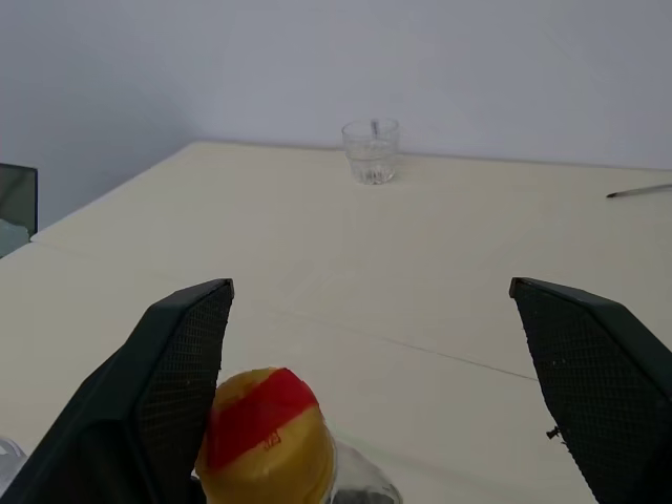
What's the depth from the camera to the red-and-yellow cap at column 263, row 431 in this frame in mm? ~82 mm
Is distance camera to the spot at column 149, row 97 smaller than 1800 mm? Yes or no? Yes
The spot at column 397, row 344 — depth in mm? ~359 mm
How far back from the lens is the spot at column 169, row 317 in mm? ~72 mm
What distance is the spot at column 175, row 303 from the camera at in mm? ~77 mm
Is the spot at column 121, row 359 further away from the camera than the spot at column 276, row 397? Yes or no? No
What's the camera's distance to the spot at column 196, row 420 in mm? ~76 mm
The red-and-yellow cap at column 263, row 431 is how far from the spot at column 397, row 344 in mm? ~289 mm
